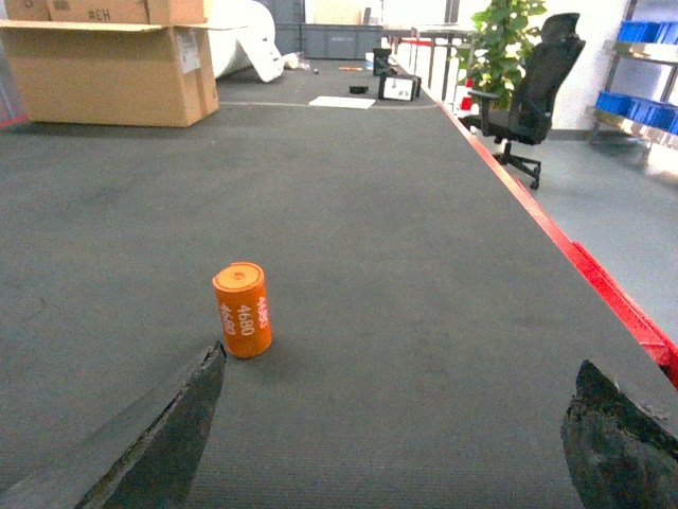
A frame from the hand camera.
The distance from the camera to pixel (x=71, y=207) exceeds that to pixel (x=63, y=381) by 32.7cm.
The distance from the camera to pixel (x=196, y=37) exceeds that to pixel (x=274, y=271) by 64.4cm.
The distance from the camera to pixel (x=125, y=396) exceeds that to pixel (x=28, y=464) by 5.5cm.
Between pixel (x=28, y=464) and pixel (x=274, y=271), the distance is 30.5cm.
The camera's distance to pixel (x=488, y=294) comes out to 51.1cm.
The actual distance between pixel (x=125, y=396) and pixel (x=196, y=37) is close to 113.8cm.
Pixel (x=63, y=381) and pixel (x=488, y=294) sit about 45.0cm from each other.
